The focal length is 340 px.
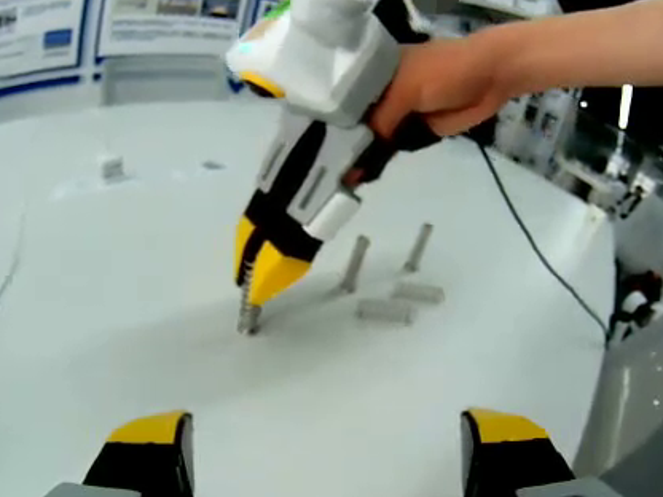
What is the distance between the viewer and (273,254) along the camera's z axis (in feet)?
0.66

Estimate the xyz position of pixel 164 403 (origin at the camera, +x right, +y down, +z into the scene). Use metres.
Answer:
(-0.105, 0.098, 0.180)

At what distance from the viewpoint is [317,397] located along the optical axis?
21.7 cm

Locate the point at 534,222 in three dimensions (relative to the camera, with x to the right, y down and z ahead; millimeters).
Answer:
(494, -67, 716)

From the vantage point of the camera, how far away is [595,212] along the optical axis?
0.84 meters

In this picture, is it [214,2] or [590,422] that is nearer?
[590,422]

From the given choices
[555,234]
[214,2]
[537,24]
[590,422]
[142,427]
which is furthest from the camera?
[214,2]

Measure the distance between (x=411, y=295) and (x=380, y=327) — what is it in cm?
6.1

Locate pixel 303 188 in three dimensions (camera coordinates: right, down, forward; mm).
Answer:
(-16, -35, 196)

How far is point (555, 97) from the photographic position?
2.50 m

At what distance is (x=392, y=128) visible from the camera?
18.6cm

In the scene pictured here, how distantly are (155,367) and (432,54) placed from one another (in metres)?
0.27

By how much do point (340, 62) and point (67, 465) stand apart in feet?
0.88

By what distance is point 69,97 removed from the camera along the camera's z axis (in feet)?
4.56

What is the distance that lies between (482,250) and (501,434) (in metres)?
0.45

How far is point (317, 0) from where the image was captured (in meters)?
0.12

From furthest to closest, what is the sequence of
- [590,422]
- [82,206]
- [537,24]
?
[82,206] > [590,422] > [537,24]

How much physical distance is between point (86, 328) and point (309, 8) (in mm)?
257

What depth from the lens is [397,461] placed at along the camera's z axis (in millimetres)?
185

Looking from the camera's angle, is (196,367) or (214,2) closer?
(196,367)

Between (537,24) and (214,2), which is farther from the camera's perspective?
(214,2)

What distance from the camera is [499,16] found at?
1.92m

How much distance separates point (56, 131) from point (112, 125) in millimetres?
140
